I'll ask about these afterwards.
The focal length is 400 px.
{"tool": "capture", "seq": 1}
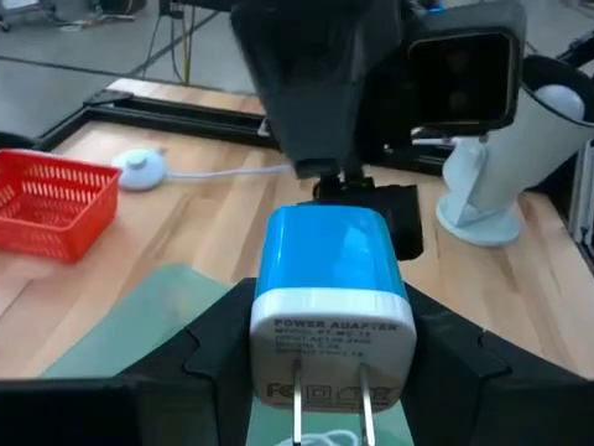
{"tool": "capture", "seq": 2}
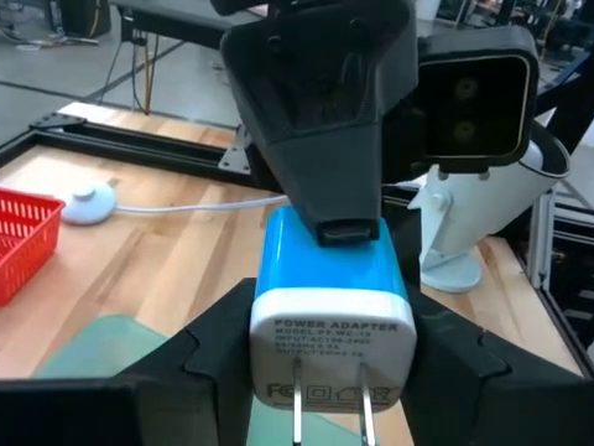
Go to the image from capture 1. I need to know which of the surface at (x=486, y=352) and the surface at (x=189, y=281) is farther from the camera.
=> the surface at (x=189, y=281)
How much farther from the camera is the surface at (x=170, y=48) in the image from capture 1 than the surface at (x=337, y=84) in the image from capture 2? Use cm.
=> 318.4 centimeters
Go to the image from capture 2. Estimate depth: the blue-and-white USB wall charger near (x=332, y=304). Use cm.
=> 7.3 centimeters
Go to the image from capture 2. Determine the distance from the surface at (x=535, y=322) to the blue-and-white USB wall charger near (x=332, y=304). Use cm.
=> 48.6 centimeters
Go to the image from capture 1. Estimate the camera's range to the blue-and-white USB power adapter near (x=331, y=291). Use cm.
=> 7.3 centimeters
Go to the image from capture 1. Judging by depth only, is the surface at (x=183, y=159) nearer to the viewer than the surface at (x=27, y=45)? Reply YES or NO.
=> YES
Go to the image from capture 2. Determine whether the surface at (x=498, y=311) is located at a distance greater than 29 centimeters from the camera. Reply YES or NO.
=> YES
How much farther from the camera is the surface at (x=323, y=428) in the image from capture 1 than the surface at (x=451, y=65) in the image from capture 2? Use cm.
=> 14.8 centimeters
